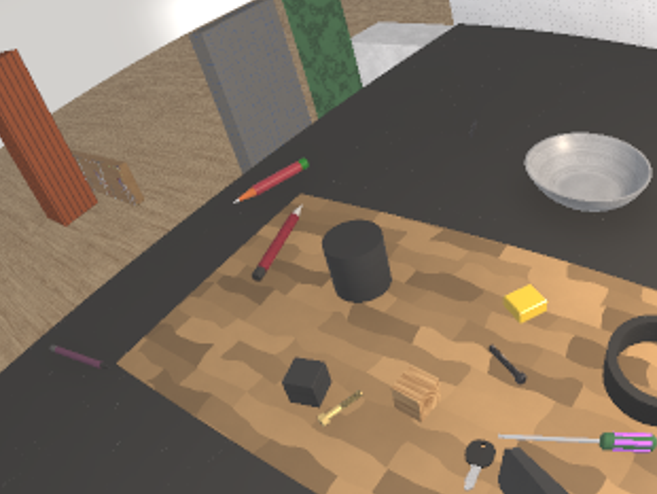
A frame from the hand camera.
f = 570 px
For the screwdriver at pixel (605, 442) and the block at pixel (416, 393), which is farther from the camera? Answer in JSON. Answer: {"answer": "block"}
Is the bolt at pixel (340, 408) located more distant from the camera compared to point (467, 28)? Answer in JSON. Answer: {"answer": false}
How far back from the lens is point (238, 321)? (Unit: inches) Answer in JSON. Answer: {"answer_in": 22.0}
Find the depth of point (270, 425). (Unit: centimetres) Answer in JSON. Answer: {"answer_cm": 45.0}
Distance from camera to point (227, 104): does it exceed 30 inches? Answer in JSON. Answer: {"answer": true}
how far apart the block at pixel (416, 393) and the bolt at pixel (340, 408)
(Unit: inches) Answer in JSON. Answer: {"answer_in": 2.6}
